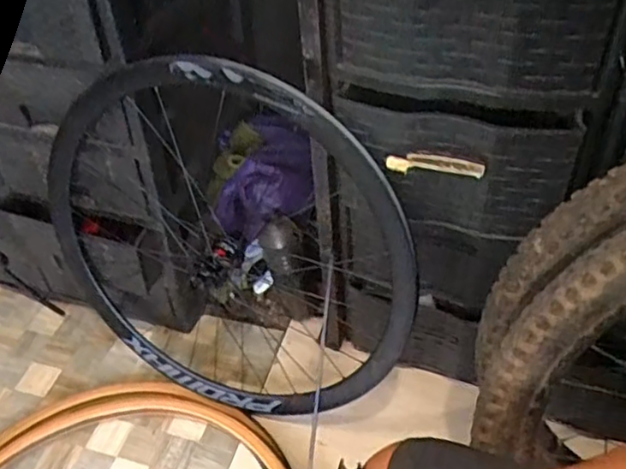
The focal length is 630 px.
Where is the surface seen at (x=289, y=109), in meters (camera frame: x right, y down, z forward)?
(-0.029, -0.158, 0.794)

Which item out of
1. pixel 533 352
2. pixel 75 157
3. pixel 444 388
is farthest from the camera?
pixel 444 388

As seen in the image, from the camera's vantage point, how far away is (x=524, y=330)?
673 mm

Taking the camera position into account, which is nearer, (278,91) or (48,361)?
(278,91)

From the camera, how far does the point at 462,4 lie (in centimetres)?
67.6

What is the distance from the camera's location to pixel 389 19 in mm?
721

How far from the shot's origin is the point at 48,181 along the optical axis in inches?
41.30

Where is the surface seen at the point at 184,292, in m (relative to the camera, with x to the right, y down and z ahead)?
(-0.249, 0.112, 1.214)

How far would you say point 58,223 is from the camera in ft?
3.538

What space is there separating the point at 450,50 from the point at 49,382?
3.142 ft

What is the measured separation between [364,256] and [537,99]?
0.377 metres

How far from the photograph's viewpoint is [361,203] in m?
0.891

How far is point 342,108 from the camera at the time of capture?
791 mm

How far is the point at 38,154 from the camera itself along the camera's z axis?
41.44 inches

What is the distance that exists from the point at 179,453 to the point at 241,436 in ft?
0.378

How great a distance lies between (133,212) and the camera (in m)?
1.069

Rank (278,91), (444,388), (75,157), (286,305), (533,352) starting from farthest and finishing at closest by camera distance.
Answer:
(286,305) → (444,388) → (75,157) → (278,91) → (533,352)

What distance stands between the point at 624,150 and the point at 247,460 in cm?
76.0

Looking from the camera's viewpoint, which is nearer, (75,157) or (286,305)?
(75,157)

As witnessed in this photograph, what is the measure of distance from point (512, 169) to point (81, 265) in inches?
30.03

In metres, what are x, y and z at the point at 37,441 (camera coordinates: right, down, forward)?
(-0.493, 0.370, 1.119)

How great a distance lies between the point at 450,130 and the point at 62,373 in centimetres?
90.9

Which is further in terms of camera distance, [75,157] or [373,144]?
[75,157]
